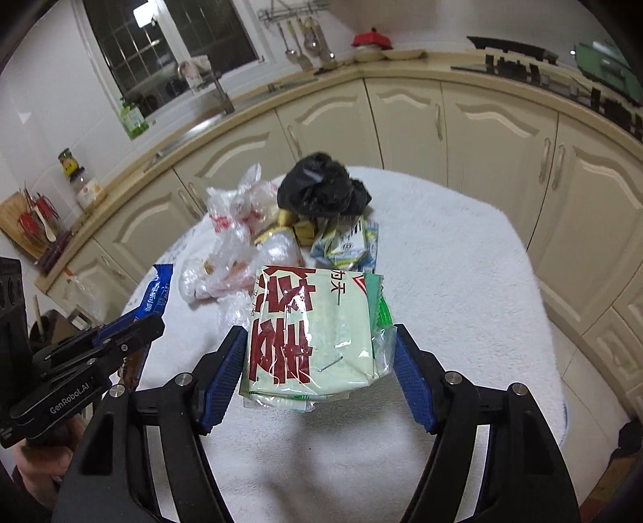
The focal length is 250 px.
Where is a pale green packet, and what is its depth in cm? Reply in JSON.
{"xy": [309, 334], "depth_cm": 10.1}
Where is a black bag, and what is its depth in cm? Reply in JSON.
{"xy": [321, 186], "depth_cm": 19.5}
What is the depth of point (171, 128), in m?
0.95
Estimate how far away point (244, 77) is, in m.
0.99
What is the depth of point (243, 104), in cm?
91.2
